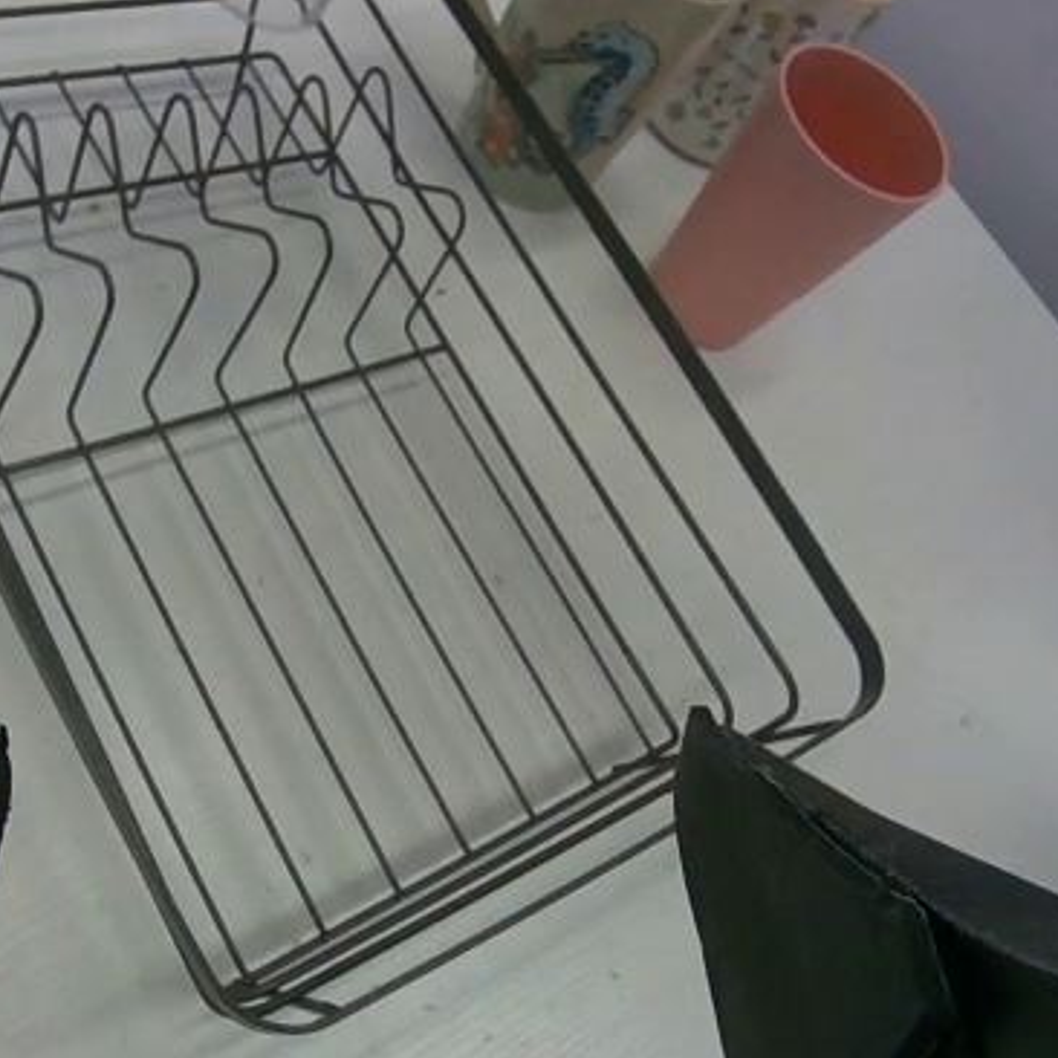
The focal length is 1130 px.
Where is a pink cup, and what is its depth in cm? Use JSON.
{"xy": [802, 143], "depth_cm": 46.2}
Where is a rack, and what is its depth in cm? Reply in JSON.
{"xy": [328, 452], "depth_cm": 46.6}
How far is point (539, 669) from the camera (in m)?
0.461
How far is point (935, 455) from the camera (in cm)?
60.3
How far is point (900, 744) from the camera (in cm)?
51.4
